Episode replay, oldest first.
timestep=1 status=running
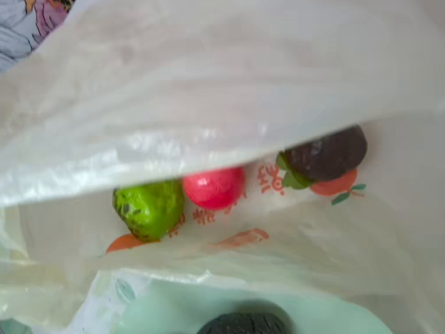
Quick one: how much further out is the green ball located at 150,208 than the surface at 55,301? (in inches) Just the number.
2.9
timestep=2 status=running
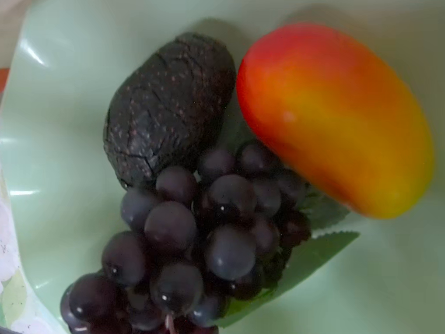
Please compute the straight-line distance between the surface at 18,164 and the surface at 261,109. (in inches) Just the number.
5.5
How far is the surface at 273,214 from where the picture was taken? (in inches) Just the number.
5.1
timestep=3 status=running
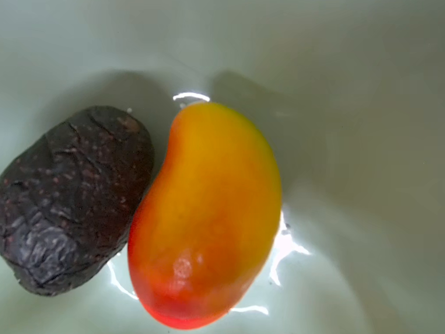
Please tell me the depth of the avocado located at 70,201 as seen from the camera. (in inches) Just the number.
3.7
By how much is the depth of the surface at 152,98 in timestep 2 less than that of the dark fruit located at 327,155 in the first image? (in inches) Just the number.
4.7
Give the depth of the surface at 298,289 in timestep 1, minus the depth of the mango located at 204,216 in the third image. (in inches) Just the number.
4.1
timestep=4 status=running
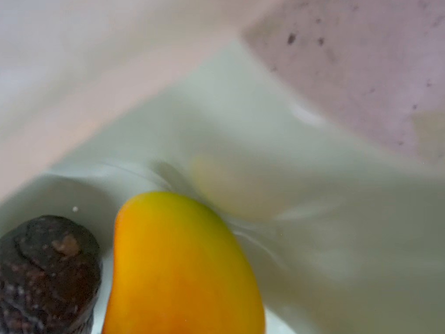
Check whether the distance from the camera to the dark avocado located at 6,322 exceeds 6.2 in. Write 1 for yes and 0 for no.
0
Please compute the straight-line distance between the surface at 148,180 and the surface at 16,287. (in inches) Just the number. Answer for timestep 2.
8.4
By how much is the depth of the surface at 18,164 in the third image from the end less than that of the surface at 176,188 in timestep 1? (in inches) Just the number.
5.4
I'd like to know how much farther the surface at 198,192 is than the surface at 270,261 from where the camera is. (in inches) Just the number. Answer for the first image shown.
2.5
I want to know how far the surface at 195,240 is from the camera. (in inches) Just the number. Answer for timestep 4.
3.2
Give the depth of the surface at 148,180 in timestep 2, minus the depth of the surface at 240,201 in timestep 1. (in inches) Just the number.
-6.6
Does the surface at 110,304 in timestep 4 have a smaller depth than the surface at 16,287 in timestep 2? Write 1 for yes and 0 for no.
1
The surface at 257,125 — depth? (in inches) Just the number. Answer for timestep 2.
4.8
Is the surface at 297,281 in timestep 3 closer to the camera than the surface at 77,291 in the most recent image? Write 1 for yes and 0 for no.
0
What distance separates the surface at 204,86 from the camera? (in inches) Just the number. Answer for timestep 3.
4.9
